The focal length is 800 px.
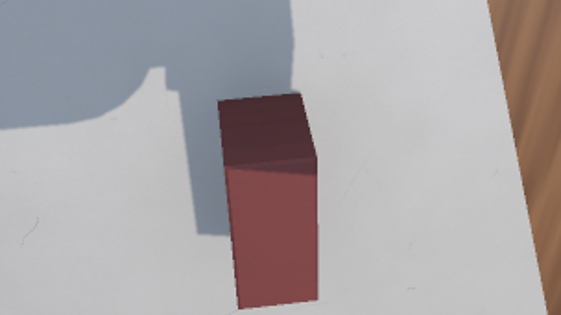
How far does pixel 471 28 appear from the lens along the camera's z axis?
0.193 m

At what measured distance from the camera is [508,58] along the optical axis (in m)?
0.202

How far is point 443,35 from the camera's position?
0.194 m

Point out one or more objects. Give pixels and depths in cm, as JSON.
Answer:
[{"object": "block", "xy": [270, 199], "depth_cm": 18.3}]

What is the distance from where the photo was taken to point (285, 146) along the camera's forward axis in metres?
0.181

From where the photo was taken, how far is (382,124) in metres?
0.208

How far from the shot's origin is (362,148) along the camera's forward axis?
0.696 ft
